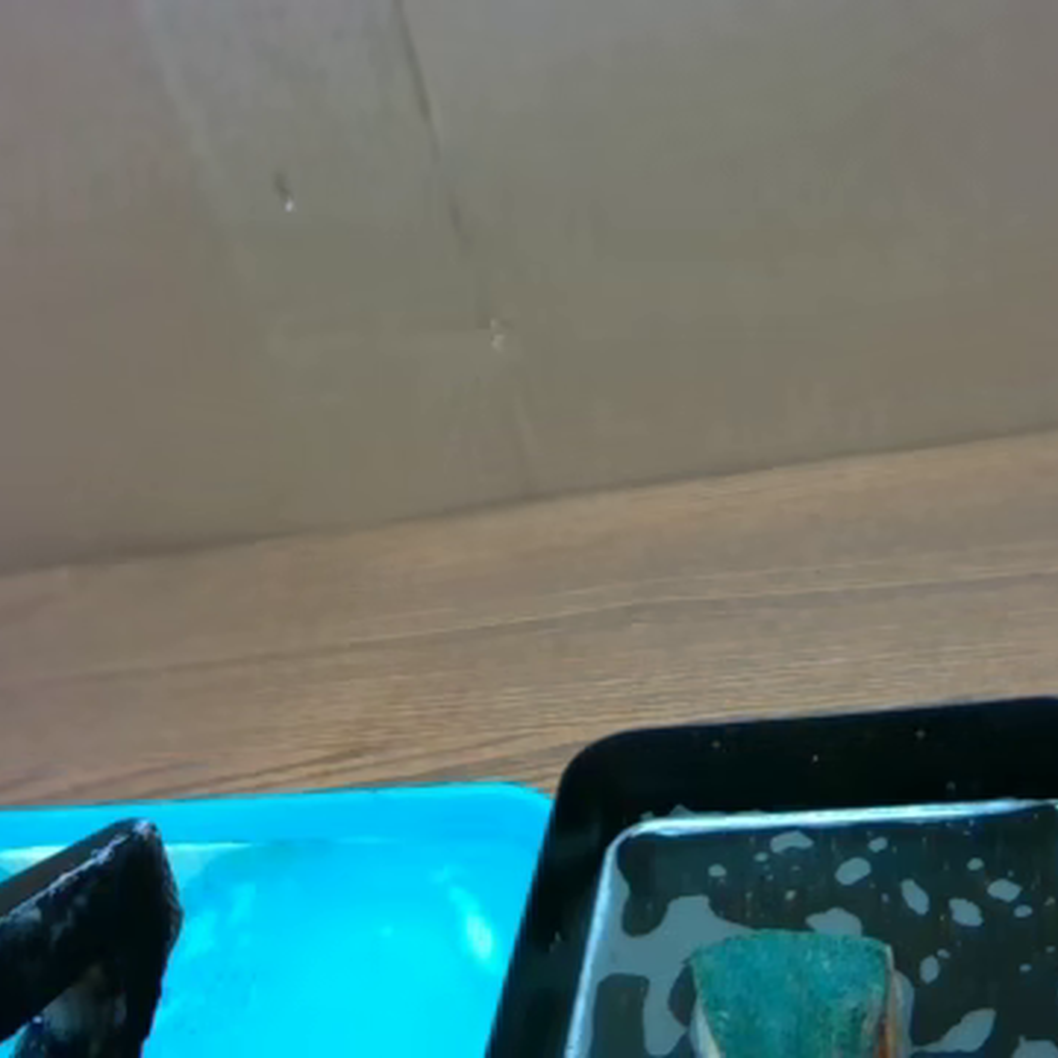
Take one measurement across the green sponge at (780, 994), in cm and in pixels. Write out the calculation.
Actual size ≈ 5.1 cm
Endpoints: (697, 994), (897, 994)
Size in the image = 897 - 697 = 200 px
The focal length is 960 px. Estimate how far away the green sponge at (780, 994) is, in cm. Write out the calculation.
Distance = focal length × actual size / size in the image = 960 × 5.1 / 200 = 24.5 cm
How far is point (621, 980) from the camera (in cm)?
29.2
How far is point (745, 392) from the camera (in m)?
0.605
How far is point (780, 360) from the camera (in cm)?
59.2
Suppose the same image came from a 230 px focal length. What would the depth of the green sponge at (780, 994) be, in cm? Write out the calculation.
Distance = focal length × actual size / size in the image = 230 × 5.1 / 200 = 5.9 cm
